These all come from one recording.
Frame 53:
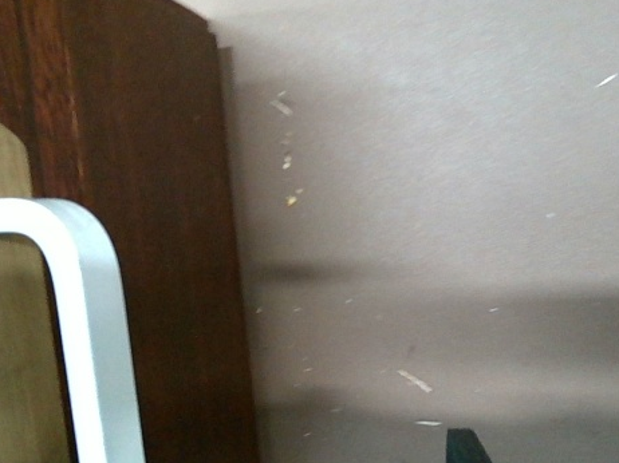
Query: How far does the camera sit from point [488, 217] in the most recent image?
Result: I'd estimate 225 millimeters.
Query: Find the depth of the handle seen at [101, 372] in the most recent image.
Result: Estimated at 114 millimeters.
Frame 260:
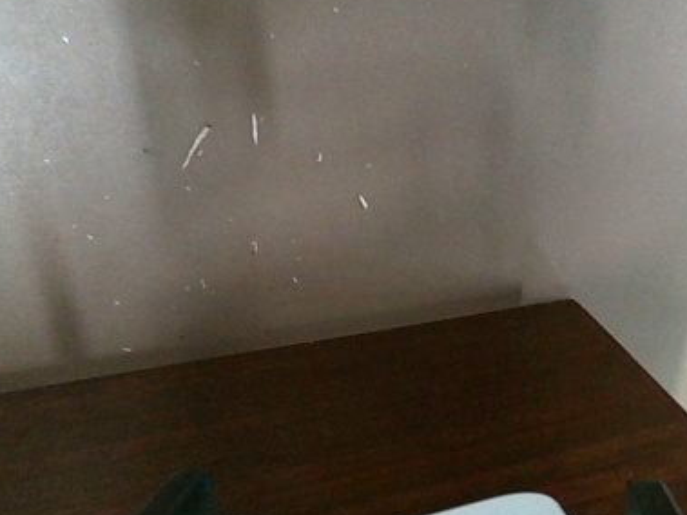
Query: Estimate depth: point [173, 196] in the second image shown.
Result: Looks like 262 millimeters.
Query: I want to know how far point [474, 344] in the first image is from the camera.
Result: About 230 millimeters from the camera.
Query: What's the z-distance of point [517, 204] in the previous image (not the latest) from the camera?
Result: That's 220 millimeters.
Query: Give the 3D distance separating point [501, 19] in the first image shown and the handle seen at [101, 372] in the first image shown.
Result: approx 202 millimeters
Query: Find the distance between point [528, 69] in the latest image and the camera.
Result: The camera is 271 millimeters from point [528, 69] in the latest image.
